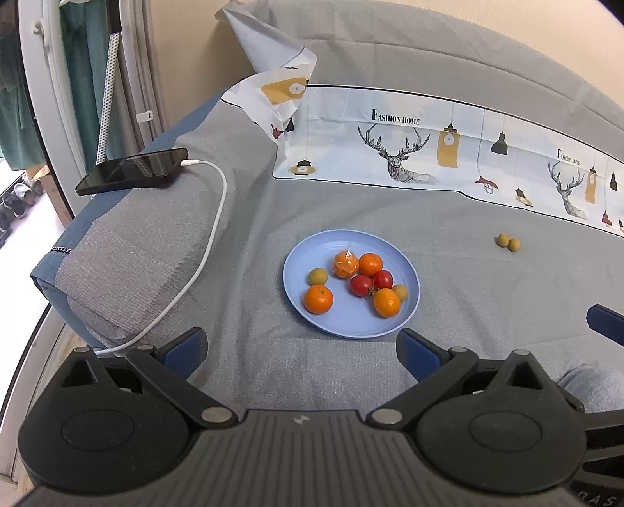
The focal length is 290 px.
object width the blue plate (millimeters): 199
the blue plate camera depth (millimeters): 378
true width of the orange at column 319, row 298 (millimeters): 37
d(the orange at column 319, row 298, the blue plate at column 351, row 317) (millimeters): 53
